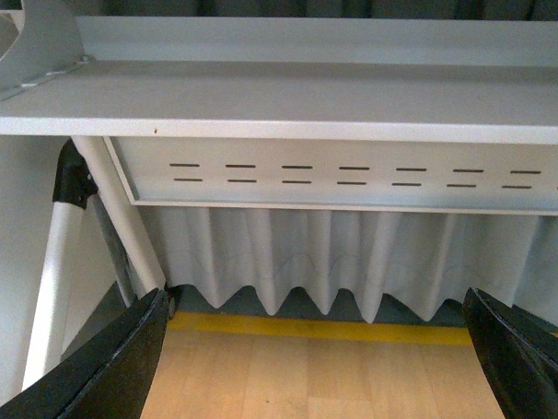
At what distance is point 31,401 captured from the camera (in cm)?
6.1

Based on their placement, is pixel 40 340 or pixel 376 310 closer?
pixel 40 340

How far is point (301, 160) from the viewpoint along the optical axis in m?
0.532

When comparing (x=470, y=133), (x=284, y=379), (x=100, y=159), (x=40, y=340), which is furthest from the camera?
(x=284, y=379)

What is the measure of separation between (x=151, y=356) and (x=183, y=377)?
2.236 ft

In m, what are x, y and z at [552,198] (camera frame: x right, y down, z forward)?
(0.421, -0.017, 0.564)

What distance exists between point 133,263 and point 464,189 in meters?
0.572

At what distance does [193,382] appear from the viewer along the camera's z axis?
682 millimetres

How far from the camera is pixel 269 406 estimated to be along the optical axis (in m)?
0.648

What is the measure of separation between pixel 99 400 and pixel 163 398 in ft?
2.250

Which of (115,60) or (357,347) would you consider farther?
(357,347)

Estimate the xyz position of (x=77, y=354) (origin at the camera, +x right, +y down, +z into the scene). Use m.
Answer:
(-0.041, 0.029, 0.073)

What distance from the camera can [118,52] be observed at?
55.8cm

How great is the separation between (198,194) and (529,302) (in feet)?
2.195

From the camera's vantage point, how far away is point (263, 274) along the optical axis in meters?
0.744

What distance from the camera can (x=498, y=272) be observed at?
0.682 m

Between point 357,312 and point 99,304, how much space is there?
53.5 cm

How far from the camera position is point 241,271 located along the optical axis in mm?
796

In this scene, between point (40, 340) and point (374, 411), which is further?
point (374, 411)

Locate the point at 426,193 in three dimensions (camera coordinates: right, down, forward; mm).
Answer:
(225, -24, 559)

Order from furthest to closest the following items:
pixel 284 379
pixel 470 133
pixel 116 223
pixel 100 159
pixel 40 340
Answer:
pixel 284 379 > pixel 116 223 > pixel 100 159 > pixel 40 340 > pixel 470 133

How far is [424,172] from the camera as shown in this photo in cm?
52.1

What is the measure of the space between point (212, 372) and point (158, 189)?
378 mm
